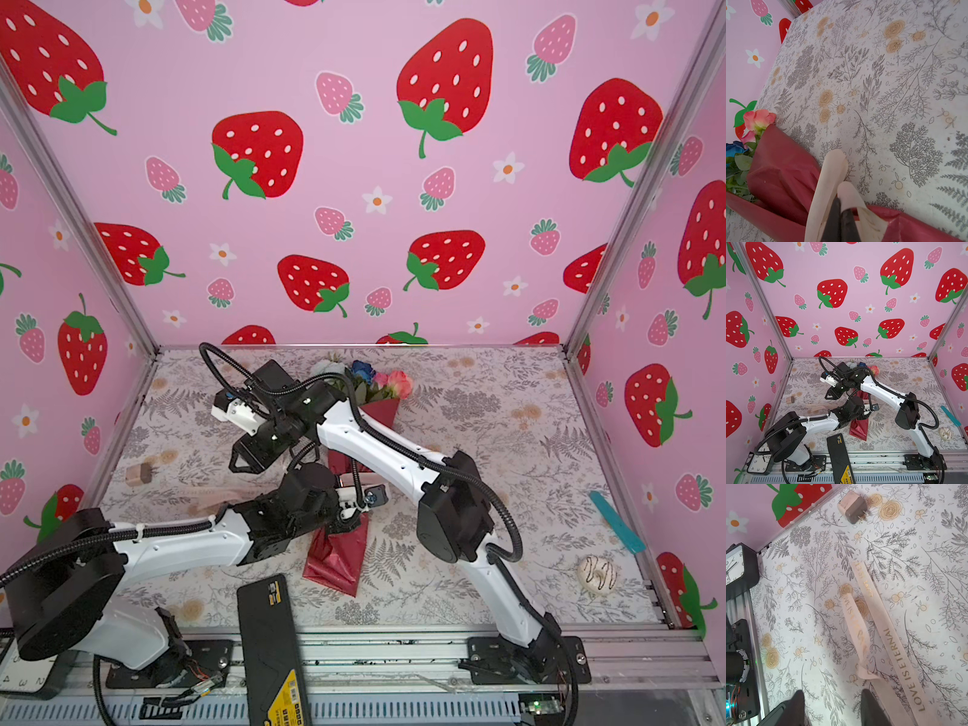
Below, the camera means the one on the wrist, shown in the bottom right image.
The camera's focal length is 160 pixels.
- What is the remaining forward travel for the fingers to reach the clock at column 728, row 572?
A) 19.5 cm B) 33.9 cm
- B) 33.9 cm
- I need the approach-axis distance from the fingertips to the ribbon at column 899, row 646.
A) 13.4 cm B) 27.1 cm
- A) 13.4 cm
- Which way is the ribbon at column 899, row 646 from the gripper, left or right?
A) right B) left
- A) right
